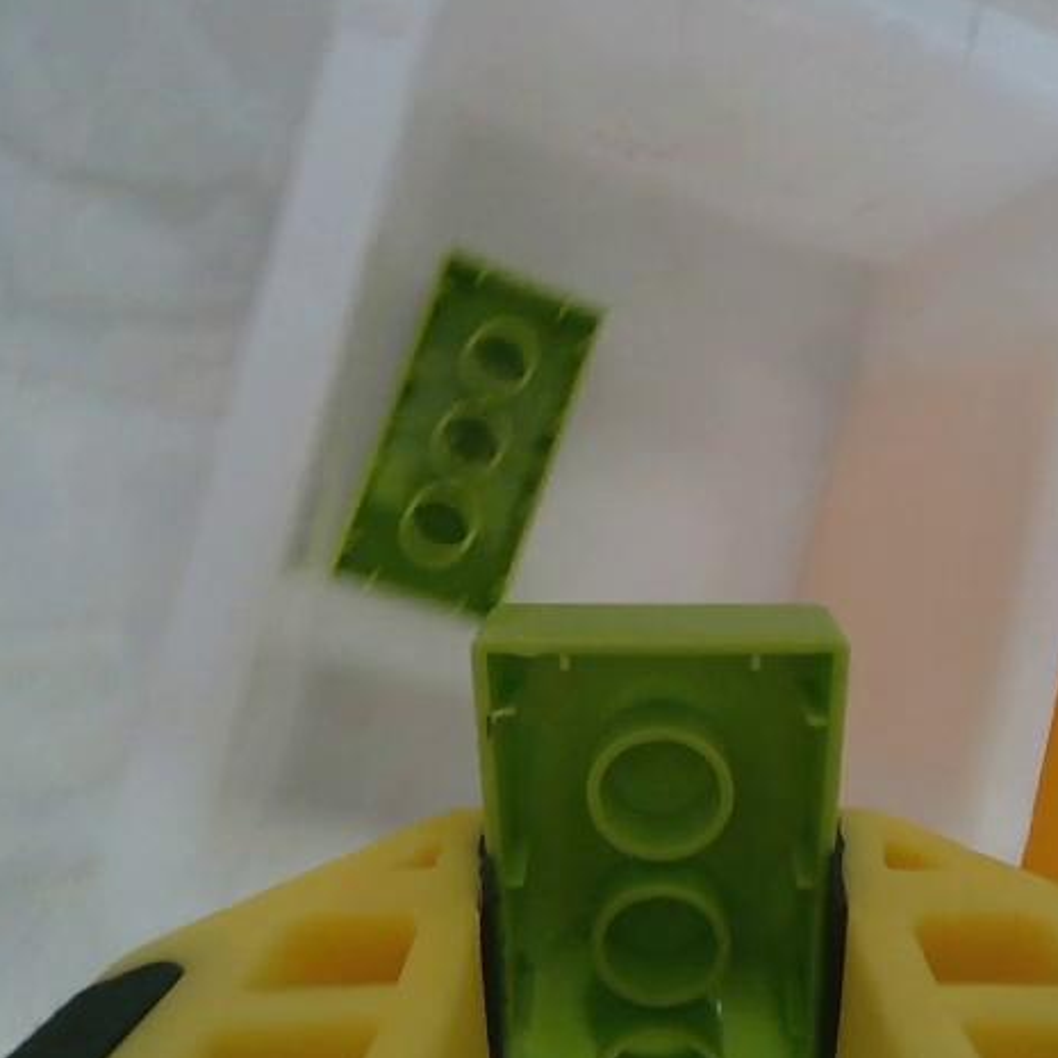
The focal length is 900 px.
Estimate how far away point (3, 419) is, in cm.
16.5
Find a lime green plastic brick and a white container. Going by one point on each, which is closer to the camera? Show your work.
Lime green plastic brick: at (660, 740), depth ≈ 7.5 cm
White container: at (858, 212), depth ≈ 18.7 cm
Comparison: 7.5 < 18.7
Closer to the camera: lime green plastic brick
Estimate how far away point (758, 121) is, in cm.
16.3
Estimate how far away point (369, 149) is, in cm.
10.8
